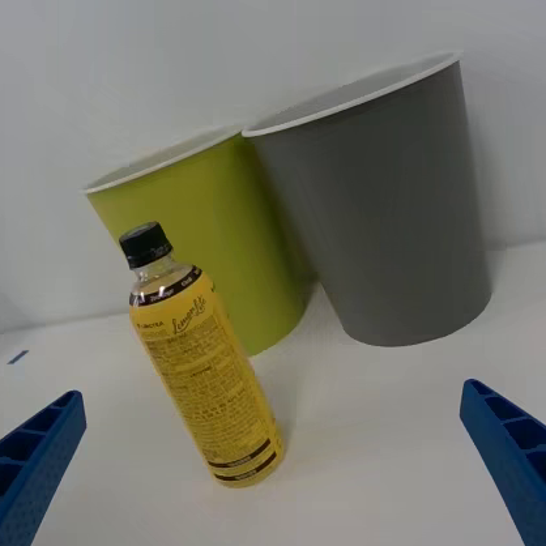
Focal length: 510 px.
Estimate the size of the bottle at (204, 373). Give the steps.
Actual span ≈ 20.9 cm
Edges: (137, 227), (255, 482)
Span in the image = √((255 - 137)² + (482 - 227)²) = 281 px
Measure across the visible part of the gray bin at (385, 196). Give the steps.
Actual span ≈ 27.8 cm
Edges: (346, 85), (441, 334)
Span in the image = √((441 - 346)² + (334 - 85)²) = 267 px
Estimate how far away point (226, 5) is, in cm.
55.5
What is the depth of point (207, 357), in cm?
34.8
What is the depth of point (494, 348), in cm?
42.8
